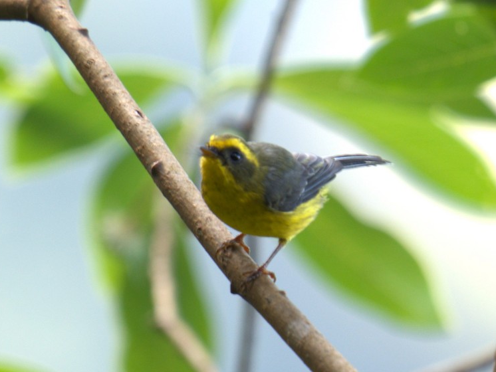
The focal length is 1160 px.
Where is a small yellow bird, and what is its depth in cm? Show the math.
Pixel: (268, 187)
Endpoints: (203, 190), (389, 162)
Apparent span = √((389 - 203)² + (190 - 162)²) = 188 px
Physical span ≈ 8.7 cm
Distance from the camera = focal length × physical span / apparent span = 1160 × 8.7 / 188 = 53.7 cm
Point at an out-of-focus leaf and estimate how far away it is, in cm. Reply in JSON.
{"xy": [398, 133], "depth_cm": 59.8}
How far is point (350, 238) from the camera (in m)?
0.63
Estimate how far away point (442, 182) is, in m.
0.60
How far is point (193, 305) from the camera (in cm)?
65.4
